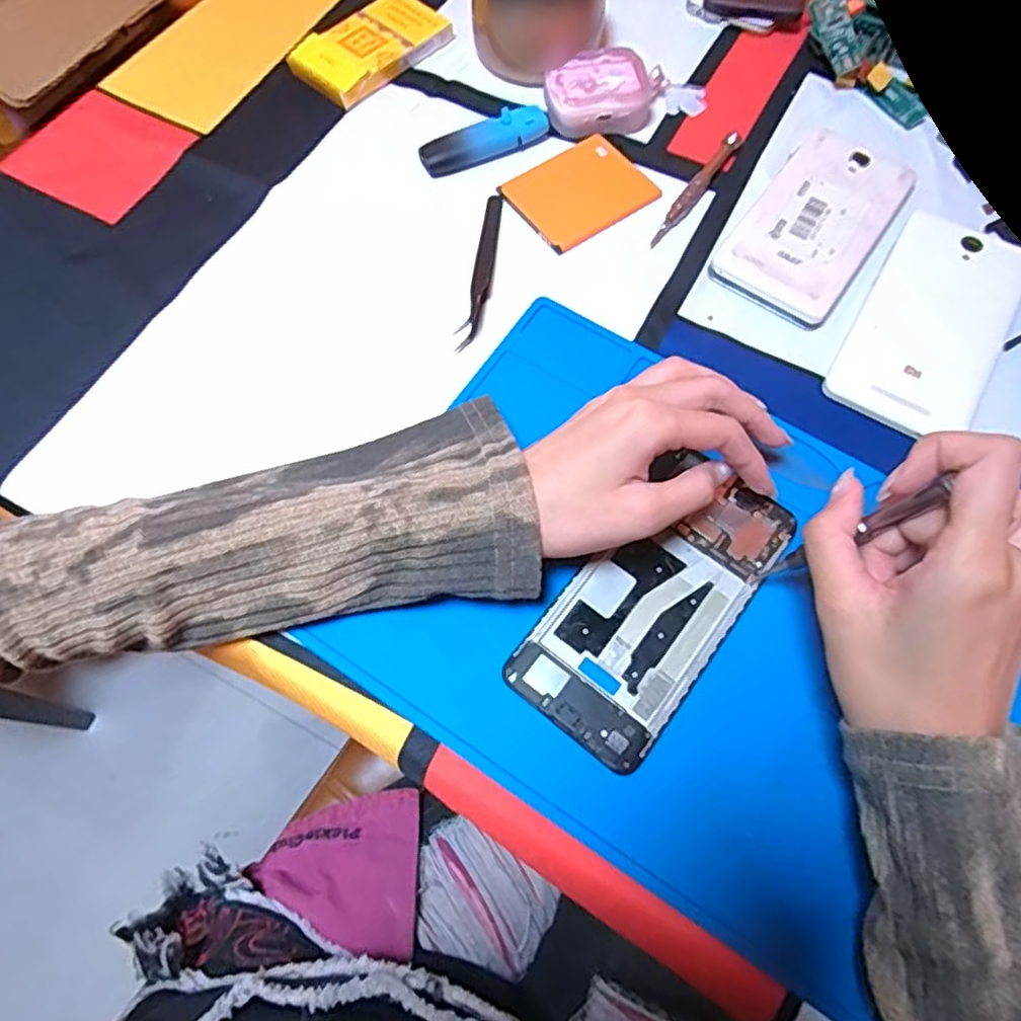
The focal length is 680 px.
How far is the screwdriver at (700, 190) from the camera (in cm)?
42.1
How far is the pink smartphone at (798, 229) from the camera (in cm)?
40.5
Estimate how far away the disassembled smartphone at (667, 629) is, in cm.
31.8
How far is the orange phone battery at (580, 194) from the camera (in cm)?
42.0
